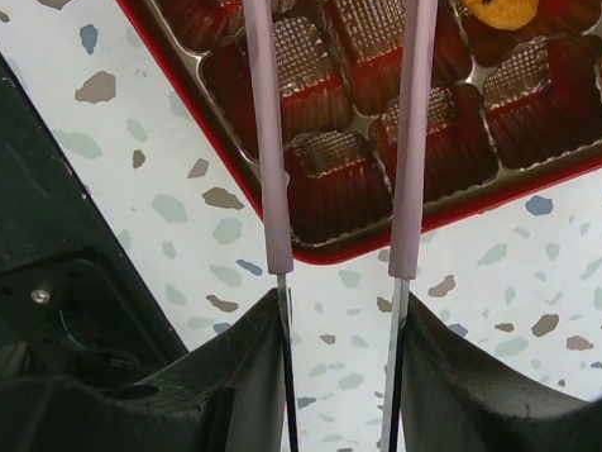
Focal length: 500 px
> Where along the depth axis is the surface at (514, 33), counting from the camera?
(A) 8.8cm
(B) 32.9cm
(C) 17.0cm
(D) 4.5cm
C
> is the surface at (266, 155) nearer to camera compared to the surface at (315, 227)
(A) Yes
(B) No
A
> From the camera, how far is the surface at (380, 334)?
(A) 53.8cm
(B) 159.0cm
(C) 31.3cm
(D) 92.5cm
C
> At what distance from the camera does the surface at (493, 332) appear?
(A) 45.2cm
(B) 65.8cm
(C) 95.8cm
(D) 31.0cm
D
